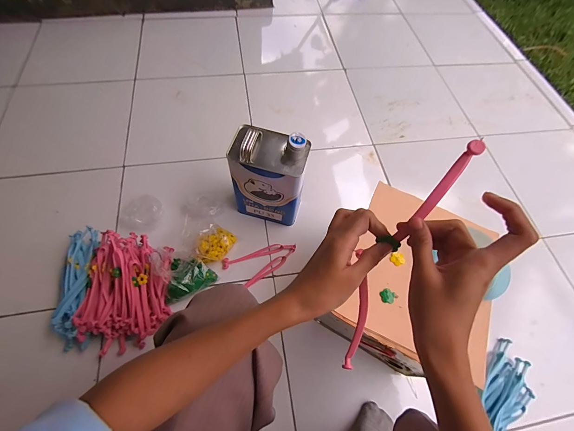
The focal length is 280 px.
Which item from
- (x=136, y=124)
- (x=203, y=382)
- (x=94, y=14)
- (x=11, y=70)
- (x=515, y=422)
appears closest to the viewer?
(x=203, y=382)

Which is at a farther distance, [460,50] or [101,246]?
[460,50]

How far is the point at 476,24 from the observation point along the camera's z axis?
1277 millimetres

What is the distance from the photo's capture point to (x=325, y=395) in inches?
23.13

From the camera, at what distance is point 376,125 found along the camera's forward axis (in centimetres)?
94.9

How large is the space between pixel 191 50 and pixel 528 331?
4.864ft

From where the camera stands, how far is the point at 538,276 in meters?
0.722

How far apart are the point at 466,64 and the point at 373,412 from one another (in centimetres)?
129.9

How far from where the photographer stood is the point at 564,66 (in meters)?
1.476

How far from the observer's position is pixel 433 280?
214 millimetres

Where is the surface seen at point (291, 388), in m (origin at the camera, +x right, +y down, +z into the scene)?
(0.011, 0.373, 0.595)

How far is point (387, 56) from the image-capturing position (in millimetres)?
1226

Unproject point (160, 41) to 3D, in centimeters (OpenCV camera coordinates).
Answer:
(-50.6, -69.7, 110.2)

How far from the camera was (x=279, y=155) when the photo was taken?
58.8 cm

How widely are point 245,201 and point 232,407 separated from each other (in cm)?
47.7

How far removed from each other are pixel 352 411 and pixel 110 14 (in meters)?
1.595

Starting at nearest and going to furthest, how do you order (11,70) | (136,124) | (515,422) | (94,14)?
(515,422) < (136,124) < (11,70) < (94,14)

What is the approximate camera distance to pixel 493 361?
616 mm

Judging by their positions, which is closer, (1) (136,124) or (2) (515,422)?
(2) (515,422)

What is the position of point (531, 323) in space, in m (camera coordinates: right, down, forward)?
(0.623, 0.274, 0.702)

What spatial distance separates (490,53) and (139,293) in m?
1.576

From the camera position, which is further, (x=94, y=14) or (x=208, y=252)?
(x=94, y=14)

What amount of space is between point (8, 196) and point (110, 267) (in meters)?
0.435
